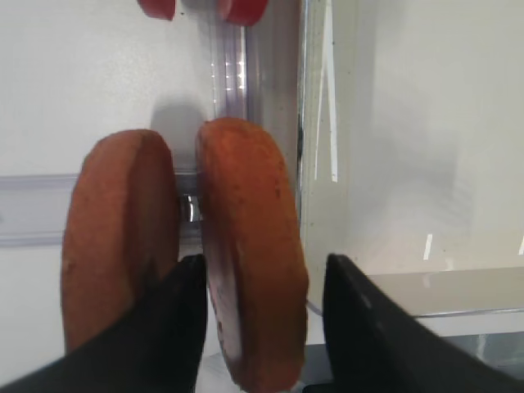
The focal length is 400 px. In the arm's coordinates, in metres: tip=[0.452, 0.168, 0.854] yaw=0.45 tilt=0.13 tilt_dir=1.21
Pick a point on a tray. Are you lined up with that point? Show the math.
Tray: pixel (377, 196)
Going straight down, the gripper lands at: (266, 270)
Offset right in the picture ~ 0.064 m
Offset up in the picture ~ -0.004 m
Picture right, in the arm's axes = (cos(yaw), sin(yaw)) = (cos(0.45), sin(0.45)) = (0.900, 0.435)
Picture up, in the arm's axes = (-sin(yaw), cos(yaw)) = (-0.435, 0.900)
Move = offset right * picture right + offset up * picture up = 0.064 * (0.900, 0.435) + (-0.004) * (-0.435, 0.900) = (0.059, 0.024) m
Goal = tip + move = (0.452, 0.168) + (0.059, 0.024) = (0.511, 0.192) m
Length of the move = sqrt(0.059**2 + 0.024**2) = 0.064 m
Lined up (within 0.02 m)? 0.064 >= 0.02, so no
